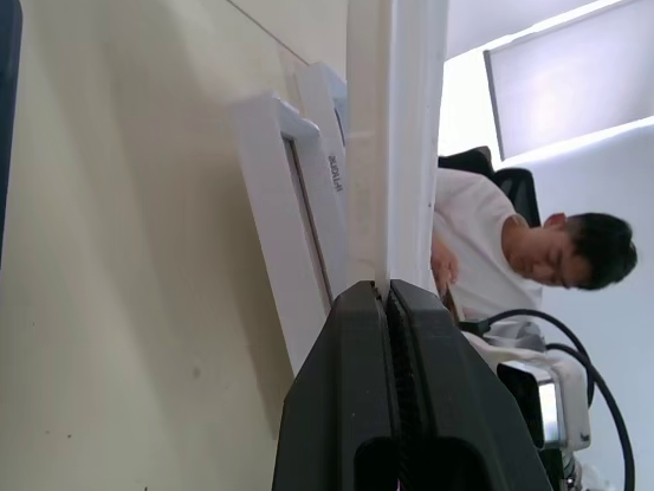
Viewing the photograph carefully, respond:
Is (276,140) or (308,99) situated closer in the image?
(276,140)

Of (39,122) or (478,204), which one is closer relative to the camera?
(39,122)

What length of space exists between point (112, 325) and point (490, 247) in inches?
40.63

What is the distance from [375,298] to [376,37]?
0.182 feet

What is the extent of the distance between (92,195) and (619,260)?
41.59 inches

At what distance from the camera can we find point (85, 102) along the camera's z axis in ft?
0.583

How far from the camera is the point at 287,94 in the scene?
1.205 feet

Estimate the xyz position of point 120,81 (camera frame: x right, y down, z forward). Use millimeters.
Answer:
(-89, -71, 201)

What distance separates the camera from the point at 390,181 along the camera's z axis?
9.7 cm

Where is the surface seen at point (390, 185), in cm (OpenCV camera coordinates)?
(1.3, -1.3, 9.7)

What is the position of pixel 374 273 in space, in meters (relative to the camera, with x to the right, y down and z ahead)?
(0.010, 0.006, 0.096)

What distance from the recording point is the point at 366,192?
0.099 meters

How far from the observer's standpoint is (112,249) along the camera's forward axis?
169 mm

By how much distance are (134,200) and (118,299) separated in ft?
0.141

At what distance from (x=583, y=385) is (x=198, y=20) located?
29.3cm

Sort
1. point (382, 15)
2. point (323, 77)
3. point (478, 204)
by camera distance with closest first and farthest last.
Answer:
point (382, 15) < point (323, 77) < point (478, 204)

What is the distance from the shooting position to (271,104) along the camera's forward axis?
218 millimetres

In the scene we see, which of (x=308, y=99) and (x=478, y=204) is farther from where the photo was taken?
(x=478, y=204)

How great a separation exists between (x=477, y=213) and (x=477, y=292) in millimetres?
190

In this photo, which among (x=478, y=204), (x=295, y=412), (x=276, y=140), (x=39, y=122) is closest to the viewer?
(x=295, y=412)

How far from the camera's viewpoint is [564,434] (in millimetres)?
235

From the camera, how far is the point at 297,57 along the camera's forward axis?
0.411 m

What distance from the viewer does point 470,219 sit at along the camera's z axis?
1103 mm
